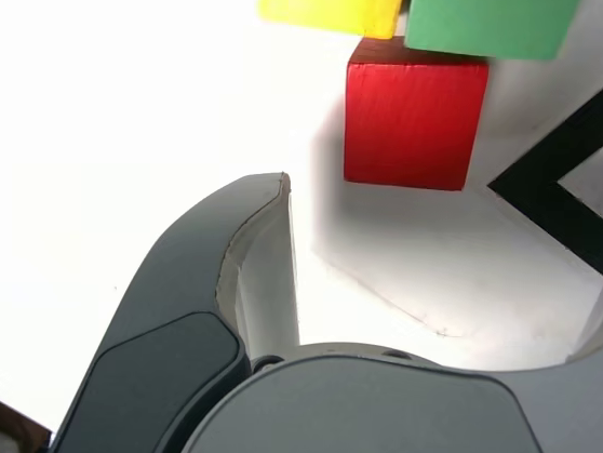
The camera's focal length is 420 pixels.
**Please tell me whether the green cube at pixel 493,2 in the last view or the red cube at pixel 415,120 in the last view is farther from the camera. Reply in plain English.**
The farther one is the red cube.

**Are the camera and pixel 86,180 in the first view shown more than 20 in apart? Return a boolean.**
False

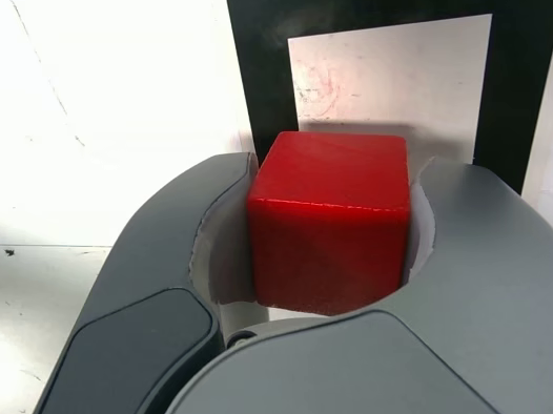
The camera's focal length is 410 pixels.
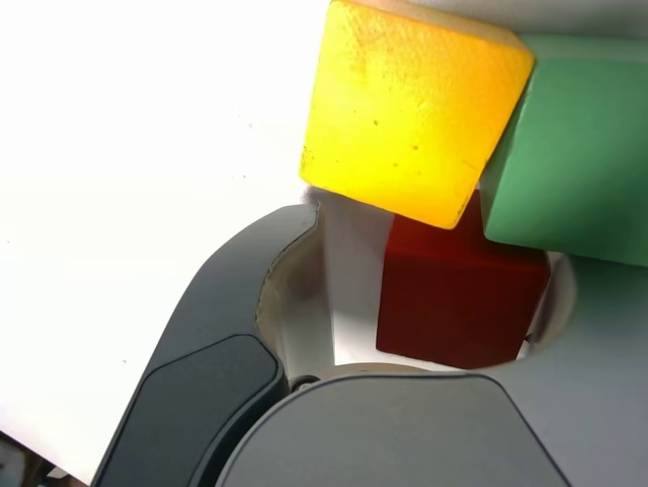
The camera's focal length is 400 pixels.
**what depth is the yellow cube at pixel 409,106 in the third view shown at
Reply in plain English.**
Estimated at 3.2 in.

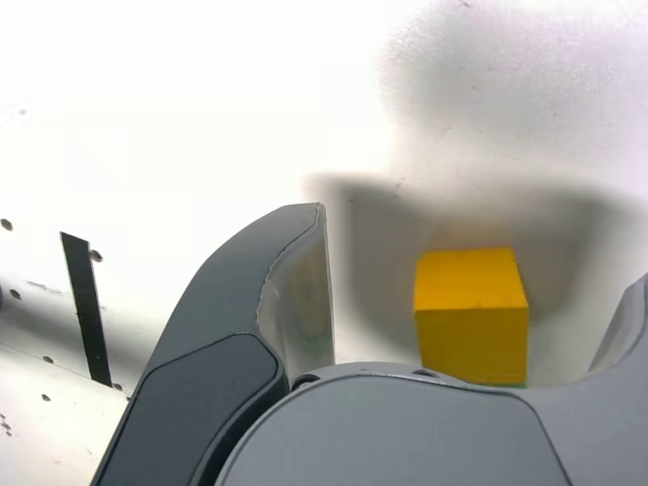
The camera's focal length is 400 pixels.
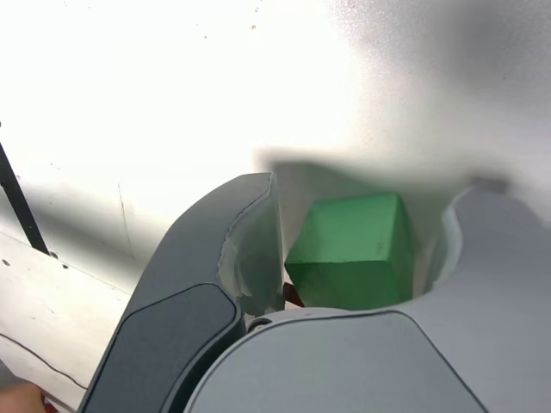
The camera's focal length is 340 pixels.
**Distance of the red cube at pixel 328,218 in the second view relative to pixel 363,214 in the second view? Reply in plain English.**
~0.3 in

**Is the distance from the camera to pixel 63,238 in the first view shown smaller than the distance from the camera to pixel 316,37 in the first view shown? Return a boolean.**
False

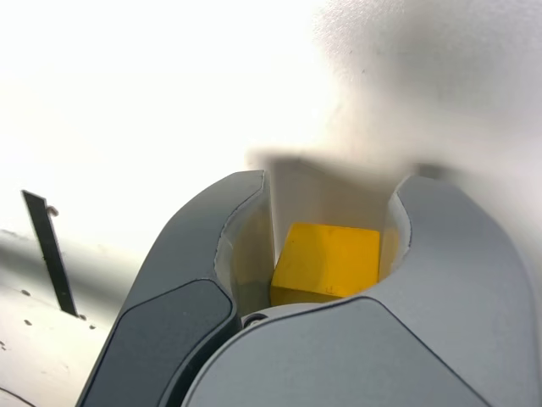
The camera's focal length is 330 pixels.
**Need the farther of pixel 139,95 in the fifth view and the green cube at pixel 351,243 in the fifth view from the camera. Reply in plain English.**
Looks like pixel 139,95 in the fifth view.

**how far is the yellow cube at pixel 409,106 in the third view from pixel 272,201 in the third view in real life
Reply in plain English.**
About 3.2 in apart.

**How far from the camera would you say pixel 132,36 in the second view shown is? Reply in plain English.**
About 5.6 in from the camera.

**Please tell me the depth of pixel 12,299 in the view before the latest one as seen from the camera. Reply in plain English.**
About 16.8 in from the camera.

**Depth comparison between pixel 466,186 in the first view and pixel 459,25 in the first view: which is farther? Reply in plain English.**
It's pixel 466,186 in the first view.

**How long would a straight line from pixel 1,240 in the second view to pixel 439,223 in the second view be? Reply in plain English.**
The distance is about 9.1 in.

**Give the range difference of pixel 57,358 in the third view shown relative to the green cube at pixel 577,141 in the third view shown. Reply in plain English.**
8.0 in.

